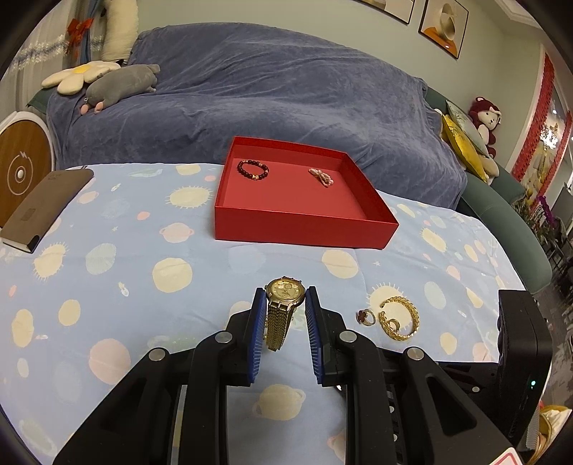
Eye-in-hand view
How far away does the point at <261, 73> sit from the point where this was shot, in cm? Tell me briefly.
89.0 centimeters, roughly.
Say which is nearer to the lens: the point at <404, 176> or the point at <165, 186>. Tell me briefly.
The point at <165, 186> is closer to the camera.
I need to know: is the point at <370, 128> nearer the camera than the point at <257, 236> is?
No.
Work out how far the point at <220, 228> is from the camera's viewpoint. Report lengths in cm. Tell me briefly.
24.5 centimeters from the camera.
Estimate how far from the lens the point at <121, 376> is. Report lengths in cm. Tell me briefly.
It's about 12.0 centimeters away.
